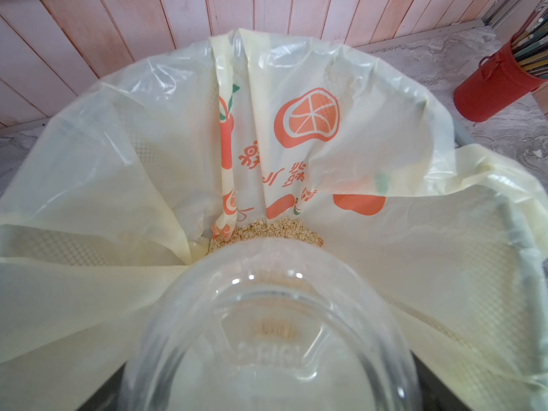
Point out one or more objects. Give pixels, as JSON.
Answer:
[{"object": "open clear jar", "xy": [273, 341]}]

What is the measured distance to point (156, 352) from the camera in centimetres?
6.1

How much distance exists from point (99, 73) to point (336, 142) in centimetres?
40.4

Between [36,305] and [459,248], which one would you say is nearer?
[36,305]

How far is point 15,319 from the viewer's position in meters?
0.101

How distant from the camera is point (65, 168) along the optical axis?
10.4 centimetres

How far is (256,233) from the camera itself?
0.977 feet

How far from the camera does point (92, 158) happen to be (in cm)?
11.1

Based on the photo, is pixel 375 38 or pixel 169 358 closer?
pixel 169 358

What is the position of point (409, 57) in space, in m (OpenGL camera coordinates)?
(0.296, 0.301, -0.504)

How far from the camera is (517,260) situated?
11.8cm

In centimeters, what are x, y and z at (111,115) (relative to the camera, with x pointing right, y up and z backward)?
(-7.9, 4.1, -11.3)

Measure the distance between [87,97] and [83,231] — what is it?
6.2cm

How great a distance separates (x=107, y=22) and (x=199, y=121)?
312 millimetres

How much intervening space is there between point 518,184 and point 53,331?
0.245 metres

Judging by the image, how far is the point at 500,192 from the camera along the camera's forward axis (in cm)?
12.0

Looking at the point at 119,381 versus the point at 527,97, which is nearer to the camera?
the point at 119,381

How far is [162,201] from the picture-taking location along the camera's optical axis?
0.533ft
